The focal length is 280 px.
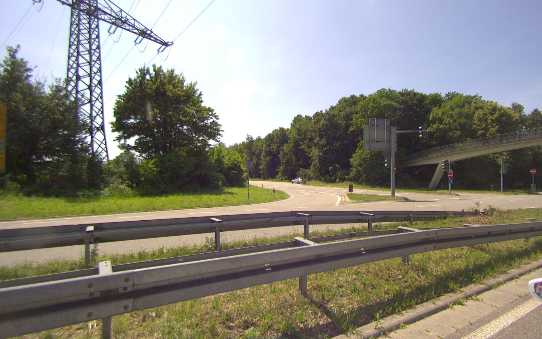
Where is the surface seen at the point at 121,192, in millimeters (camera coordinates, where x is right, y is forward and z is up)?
(-10472, 19196, -1364)

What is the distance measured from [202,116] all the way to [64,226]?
19484mm

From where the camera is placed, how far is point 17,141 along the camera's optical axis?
705 inches

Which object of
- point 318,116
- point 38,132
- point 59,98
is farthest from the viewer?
point 318,116

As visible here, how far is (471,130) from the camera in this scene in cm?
5228

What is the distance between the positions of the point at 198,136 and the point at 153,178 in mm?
6082

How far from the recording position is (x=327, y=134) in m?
66.9

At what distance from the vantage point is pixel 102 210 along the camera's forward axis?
13.0 meters

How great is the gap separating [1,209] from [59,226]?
17.3 feet

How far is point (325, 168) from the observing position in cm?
7432

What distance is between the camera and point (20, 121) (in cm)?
1755

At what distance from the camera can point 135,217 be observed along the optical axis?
11142 mm

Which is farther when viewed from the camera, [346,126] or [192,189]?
[346,126]

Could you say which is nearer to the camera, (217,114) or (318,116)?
(217,114)

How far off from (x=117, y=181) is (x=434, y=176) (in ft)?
155

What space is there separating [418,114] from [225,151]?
3972cm

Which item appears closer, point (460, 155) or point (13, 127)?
point (13, 127)

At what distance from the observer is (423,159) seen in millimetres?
49103

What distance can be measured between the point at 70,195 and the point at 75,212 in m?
5.78

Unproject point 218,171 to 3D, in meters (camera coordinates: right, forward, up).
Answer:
(-5.51, 28.16, 0.06)

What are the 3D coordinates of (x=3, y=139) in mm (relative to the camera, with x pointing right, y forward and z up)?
(-16560, 17096, 1883)

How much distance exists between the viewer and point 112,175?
2082cm

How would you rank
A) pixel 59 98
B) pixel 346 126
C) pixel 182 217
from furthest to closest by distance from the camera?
pixel 346 126 > pixel 59 98 > pixel 182 217
